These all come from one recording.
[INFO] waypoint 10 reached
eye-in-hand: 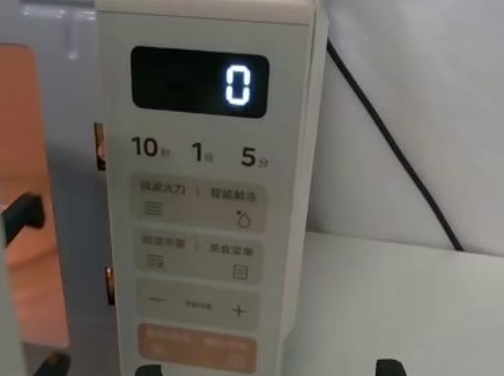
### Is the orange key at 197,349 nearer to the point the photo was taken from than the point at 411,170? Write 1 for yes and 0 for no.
1

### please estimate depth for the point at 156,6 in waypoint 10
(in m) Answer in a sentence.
The camera is 0.197 m from the point at 156,6 in waypoint 10.

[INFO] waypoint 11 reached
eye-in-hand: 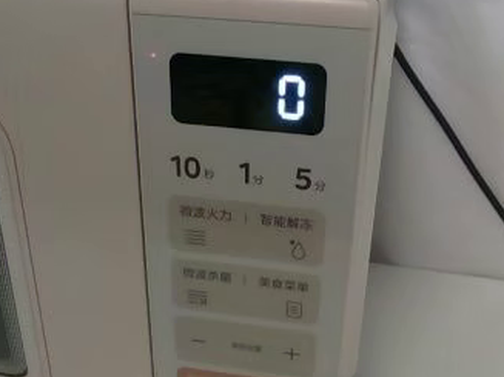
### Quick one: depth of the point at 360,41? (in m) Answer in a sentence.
The depth is 0.194 m.

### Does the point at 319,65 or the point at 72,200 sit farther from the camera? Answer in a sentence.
The point at 72,200 is further away.

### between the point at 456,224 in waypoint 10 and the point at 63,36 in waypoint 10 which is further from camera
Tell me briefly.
The point at 456,224 in waypoint 10.

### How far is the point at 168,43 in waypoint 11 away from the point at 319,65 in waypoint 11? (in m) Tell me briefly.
About 0.051 m apart.

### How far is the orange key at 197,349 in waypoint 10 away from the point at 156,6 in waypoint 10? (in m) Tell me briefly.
Somewhere around 0.163 m.

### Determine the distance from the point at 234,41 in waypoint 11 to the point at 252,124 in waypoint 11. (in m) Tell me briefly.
About 0.028 m apart.

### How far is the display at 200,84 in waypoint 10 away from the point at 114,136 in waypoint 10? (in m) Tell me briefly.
About 0.045 m apart.

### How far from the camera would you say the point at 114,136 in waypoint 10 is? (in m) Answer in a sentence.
The camera is 0.222 m from the point at 114,136 in waypoint 10.

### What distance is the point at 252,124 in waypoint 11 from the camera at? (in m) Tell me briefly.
About 0.214 m from the camera.

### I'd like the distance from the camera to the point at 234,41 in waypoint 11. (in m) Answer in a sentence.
It's about 0.204 m away.

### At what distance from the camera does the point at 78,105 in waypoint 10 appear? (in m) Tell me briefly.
Roughly 0.218 m from the viewpoint.

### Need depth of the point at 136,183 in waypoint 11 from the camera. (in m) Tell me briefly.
Depth: 0.234 m.

